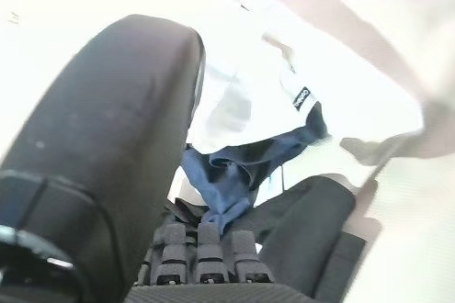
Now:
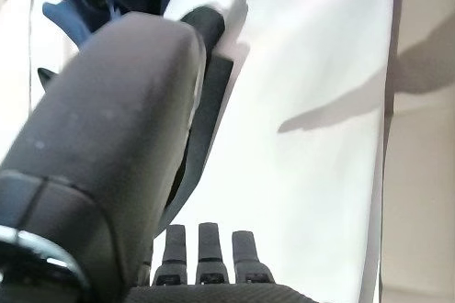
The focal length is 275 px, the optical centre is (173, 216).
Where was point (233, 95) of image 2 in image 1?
[368, 273]
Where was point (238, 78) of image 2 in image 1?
[374, 254]
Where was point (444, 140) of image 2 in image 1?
out of view
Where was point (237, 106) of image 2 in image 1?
[373, 286]
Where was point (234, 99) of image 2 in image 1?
[370, 278]
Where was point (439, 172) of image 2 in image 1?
out of view
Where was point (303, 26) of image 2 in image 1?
out of view
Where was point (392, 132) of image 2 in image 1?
out of view
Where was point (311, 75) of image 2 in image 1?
out of view
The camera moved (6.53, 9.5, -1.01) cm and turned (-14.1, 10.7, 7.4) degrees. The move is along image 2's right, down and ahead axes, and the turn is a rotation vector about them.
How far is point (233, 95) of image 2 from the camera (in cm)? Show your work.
Same point in image 1: (368, 273)
Lens distortion: small
With the camera's turn undone = (368, 273) rotated by (14.1, -10.7, -7.4) degrees = (299, 183)
Disparity in y = 183 - 95 = 88 px
Pixels from centre = 183 - 216 = -33 px
Depth = (focal length * move down - pixels from centre * move ahead) / disparity = (275 * 9.5 - (-33) * (-1.01)) / 88 = (2612.5 - 33.33) / 88 = 2579.17 / 88 = 29.3 cm
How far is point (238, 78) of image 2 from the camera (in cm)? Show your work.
Same point in image 1: (374, 254)
Lens distortion: small
With the camera's turn undone = (374, 254) rotated by (14.1, -10.7, -7.4) degrees = (304, 165)
Disparity in y = 165 - 78 = 87 px
Pixels from centre = 165 - 216 = -51 px
Depth = (focal length * move down - pixels from centre * move ahead) / disparity = (275 * 9.5 - (-51) * (-1.01)) / 87 = (2612.5 - 51.51) / 87 = 2560.99 / 87 = 29.4 cm
